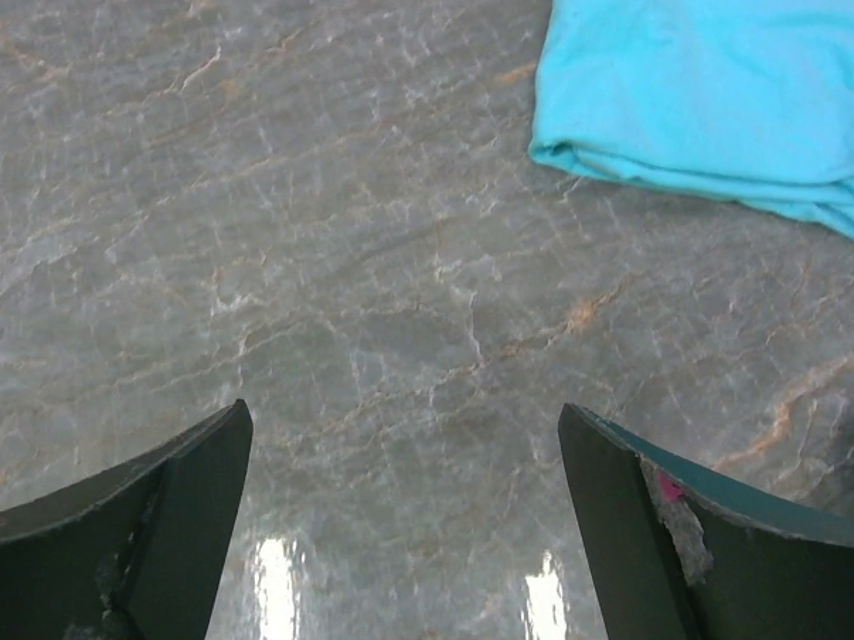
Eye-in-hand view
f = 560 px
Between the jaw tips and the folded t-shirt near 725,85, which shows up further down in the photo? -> The jaw tips.
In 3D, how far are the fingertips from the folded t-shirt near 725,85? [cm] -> 30.2 cm.
